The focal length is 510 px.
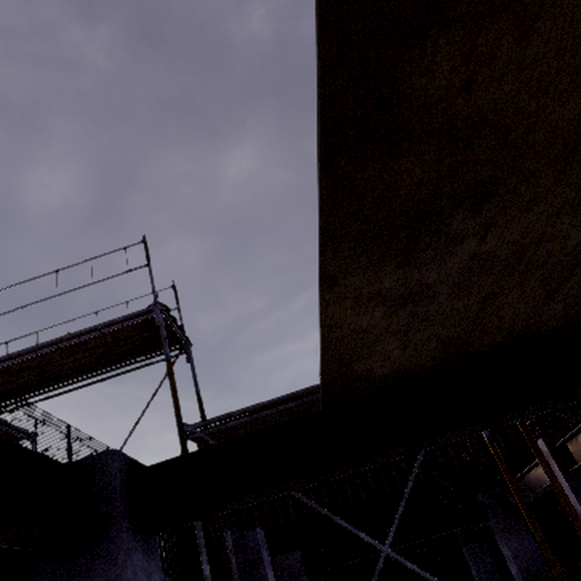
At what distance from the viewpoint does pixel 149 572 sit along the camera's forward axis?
11.0ft

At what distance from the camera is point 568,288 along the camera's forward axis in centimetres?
296

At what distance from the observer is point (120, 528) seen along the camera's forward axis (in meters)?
3.15

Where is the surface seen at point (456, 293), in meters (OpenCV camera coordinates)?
(0.80, 0.01, 2.59)

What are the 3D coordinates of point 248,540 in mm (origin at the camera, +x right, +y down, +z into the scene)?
(-651, 3697, 7636)

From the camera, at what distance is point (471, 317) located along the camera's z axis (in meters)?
2.90

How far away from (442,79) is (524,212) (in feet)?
3.00

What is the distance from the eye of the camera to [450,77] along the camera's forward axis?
4.70 ft

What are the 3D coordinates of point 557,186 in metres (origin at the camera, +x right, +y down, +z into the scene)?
(1.01, -0.40, 2.05)

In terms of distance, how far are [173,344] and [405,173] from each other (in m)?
7.71

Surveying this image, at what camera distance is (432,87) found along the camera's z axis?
4.73 feet

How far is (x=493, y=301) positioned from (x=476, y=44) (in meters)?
1.70

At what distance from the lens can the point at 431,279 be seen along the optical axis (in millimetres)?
2387

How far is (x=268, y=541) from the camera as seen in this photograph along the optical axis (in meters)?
21.1

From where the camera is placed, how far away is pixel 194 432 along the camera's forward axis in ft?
22.9
